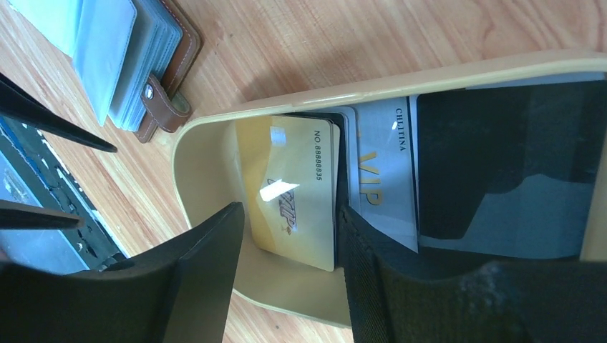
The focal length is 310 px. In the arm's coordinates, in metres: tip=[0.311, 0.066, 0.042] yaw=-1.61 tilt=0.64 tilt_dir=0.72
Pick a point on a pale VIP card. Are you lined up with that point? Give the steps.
Pale VIP card: pixel (285, 143)
Spot straight below the gripper: (298, 200)
Error right in the image ≈ -0.006 m
Error up in the image ≈ 0.031 m
Image right, in the arm's axes = (cos(yaw), sin(yaw)) = (cos(-1.61), sin(-1.61)) = (-0.039, -0.999)
Image up, in the arm's axes = (-sin(yaw), cos(yaw)) = (0.999, -0.039)
Move = error right × image right + error up × image up = -0.006 × (-0.039, -0.999) + 0.031 × (0.999, -0.039) = (0.031, 0.005) m
Target = tip + move = (0.311, 0.066) + (0.031, 0.005) = (0.342, 0.071) m
Distance to move = √(0.031² + 0.005²) = 0.031 m
Lined up (within 0.02 m)? 0.031 ≥ 0.02, so no
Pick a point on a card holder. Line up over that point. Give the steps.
Card holder: pixel (167, 106)
Spot straight below the gripper: (298, 200)
Error right in the image ≈ -0.089 m
Error up in the image ≈ 0.039 m
Image right, in the arm's axes = (cos(yaw), sin(yaw)) = (cos(-1.61), sin(-1.61)) = (-0.039, -0.999)
Image up, in the arm's axes = (-sin(yaw), cos(yaw)) = (0.999, -0.039)
Move = error right × image right + error up × image up = -0.089 × (-0.039, -0.999) + 0.039 × (0.999, -0.039) = (0.042, 0.087) m
Target = tip + move = (0.311, 0.066) + (0.042, 0.087) = (0.353, 0.153) m
Distance to move = √(0.042² + 0.087²) = 0.097 m
Lined up before moving (within 0.02 m)? 0.097 ≥ 0.02, so no
